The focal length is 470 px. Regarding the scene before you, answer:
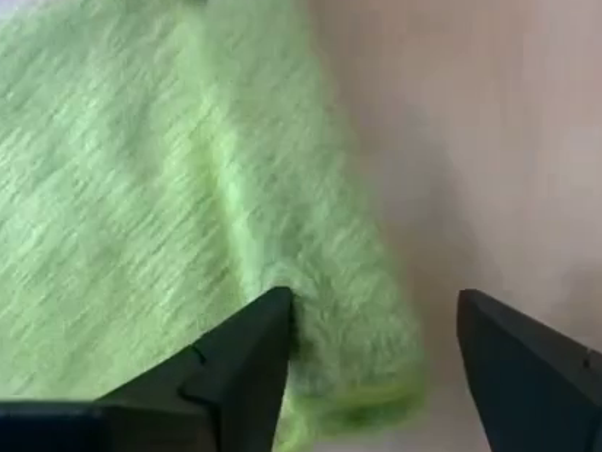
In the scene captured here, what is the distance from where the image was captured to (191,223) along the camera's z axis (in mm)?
142

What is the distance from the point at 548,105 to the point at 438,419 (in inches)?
3.56

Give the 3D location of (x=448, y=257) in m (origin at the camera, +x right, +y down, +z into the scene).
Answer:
(0.039, 0.008, 0.124)

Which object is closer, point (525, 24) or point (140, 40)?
point (525, 24)

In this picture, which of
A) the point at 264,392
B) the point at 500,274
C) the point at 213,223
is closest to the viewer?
the point at 264,392

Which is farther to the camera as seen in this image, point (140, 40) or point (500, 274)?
point (140, 40)

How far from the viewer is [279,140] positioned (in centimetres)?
13.3

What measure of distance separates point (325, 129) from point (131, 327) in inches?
3.11

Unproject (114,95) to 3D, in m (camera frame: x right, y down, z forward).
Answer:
(-0.059, -0.042, 0.156)

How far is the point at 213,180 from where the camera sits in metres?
0.143

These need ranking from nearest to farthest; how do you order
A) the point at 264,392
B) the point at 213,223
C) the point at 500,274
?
1. the point at 264,392
2. the point at 500,274
3. the point at 213,223

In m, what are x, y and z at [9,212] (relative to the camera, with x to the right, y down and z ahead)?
(-0.090, -0.004, 0.154)

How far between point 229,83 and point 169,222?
0.146 ft

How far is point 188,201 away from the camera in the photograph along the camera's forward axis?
0.472ft

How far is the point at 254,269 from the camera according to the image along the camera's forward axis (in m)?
0.127

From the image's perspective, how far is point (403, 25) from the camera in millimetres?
141

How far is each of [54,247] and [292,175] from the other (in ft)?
0.252

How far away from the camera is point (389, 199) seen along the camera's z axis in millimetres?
130

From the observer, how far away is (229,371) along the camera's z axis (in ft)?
0.221

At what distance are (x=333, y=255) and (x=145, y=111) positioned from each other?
79mm

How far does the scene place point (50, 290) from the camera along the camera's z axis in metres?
0.145

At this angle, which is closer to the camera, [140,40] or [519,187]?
[519,187]

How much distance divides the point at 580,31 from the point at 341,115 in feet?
0.242
